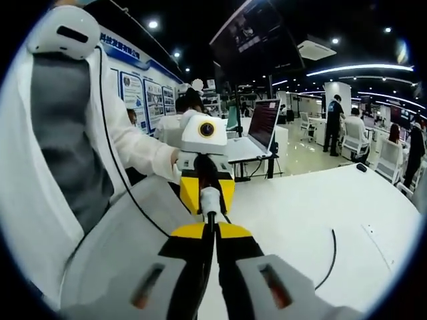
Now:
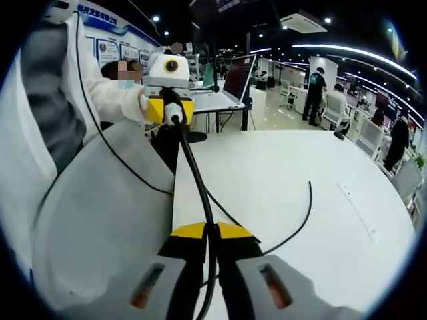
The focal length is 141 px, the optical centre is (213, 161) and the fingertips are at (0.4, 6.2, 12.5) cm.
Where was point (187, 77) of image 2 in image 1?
[223, 141]
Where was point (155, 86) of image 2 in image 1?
[189, 152]
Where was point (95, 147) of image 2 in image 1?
[123, 207]
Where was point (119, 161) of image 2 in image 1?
[148, 221]
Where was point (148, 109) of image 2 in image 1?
[180, 186]
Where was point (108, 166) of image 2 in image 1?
[137, 226]
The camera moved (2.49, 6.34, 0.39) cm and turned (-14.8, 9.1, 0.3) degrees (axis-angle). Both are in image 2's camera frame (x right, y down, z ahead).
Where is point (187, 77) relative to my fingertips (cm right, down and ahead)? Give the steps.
Same point in image 1: (223, 141)
Lens distortion: too large to triangulate
Depth by eye ≈ 22.8 cm
Right of the camera ≈ -4.9 cm
Down from the camera ≈ -15.8 cm
Offset = (right, down, depth) − fingertips = (-4.9, -15.8, 22.8) − (0.4, 6.2, 12.5) = (-5.3, -22.0, 10.3) cm
Would the fingertips close on that exact spot? no
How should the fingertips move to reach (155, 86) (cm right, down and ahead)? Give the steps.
Same point in image 1: (189, 152)
Lens distortion: too large to triangulate
Depth by eye ≈ 21.4 cm
Right of the camera ≈ -10.5 cm
Down from the camera ≈ -13.6 cm
Offset = (right, down, depth) − fingertips = (-10.5, -13.6, 21.4) − (0.4, 6.2, 12.5) = (-10.9, -19.8, 8.9) cm
Would the fingertips close on that exact spot? no
